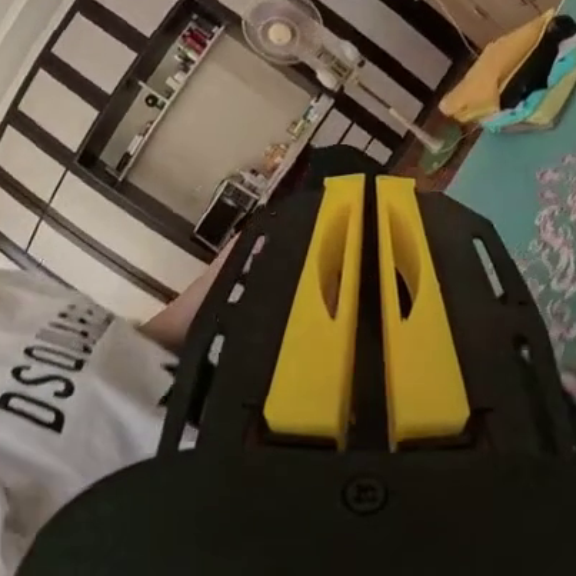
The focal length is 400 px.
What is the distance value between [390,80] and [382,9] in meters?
0.623

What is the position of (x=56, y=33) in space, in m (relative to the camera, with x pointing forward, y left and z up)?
(2.592, 2.009, 1.892)

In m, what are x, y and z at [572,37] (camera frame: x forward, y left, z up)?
(0.769, -0.784, 0.659)

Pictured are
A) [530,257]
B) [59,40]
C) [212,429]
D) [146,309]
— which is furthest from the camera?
[146,309]

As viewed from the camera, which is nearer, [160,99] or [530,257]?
[530,257]

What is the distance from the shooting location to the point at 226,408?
0.070m

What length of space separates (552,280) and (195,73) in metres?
3.194

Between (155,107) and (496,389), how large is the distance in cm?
358.6

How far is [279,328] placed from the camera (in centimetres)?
8.0

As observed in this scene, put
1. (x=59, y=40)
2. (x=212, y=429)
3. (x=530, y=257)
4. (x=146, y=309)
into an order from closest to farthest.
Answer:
(x=212, y=429) → (x=530, y=257) → (x=59, y=40) → (x=146, y=309)

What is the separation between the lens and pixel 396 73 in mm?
2893

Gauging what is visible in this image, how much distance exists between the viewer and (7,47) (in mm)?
2367

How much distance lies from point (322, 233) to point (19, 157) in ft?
12.658

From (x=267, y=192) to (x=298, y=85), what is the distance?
3.157ft

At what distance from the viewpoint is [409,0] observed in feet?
8.451

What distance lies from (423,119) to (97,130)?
9.067ft

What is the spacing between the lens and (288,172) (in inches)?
131.21

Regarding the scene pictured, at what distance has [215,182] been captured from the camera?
340.5cm

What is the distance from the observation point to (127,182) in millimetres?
3333

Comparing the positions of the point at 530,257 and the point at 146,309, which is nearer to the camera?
the point at 530,257

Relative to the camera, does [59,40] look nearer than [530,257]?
No

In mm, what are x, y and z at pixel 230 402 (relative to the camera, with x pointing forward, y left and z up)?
(71, 10, -20)

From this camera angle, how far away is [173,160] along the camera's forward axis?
330.6 cm
